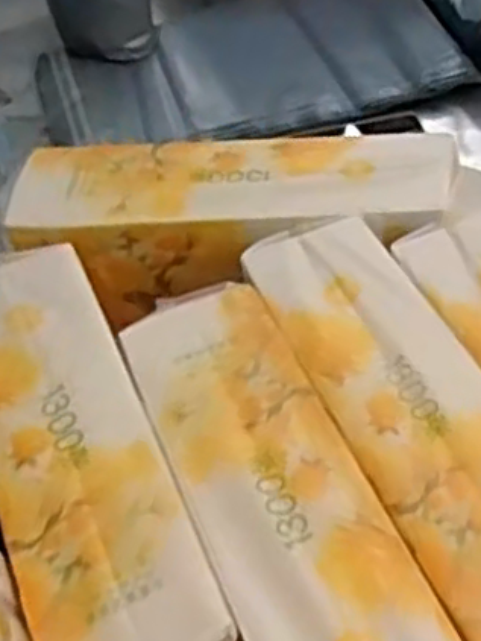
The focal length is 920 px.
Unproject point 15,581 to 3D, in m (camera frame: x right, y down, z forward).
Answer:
(-0.107, 0.125, 0.464)

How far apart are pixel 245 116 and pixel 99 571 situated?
55.4cm

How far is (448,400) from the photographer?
0.495m

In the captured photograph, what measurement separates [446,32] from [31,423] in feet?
2.022

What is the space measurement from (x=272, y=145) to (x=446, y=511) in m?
0.329

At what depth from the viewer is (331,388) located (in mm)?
511

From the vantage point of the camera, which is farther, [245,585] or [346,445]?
[346,445]

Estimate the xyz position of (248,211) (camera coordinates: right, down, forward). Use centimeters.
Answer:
(0.6, -7.3, 62.3)

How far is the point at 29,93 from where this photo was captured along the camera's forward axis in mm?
1000

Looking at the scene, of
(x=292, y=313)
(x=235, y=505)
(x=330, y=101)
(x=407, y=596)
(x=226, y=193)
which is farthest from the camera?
(x=330, y=101)

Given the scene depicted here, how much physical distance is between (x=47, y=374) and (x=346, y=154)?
263mm

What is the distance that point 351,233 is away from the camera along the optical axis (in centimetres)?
59.3

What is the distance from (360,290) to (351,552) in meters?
0.172

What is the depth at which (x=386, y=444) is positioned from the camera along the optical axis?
482mm

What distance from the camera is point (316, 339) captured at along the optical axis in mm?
538

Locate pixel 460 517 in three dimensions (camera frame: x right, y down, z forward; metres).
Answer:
(0.109, 0.097, 0.448)

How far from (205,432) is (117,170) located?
0.248 m

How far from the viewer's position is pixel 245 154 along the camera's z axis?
0.672 m

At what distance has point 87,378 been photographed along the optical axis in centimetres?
53.7

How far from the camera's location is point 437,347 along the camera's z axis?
520mm

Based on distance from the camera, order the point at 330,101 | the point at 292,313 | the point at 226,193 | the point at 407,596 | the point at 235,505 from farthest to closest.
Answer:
the point at 330,101, the point at 226,193, the point at 292,313, the point at 235,505, the point at 407,596

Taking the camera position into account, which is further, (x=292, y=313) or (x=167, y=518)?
(x=292, y=313)

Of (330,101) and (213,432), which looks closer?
(213,432)
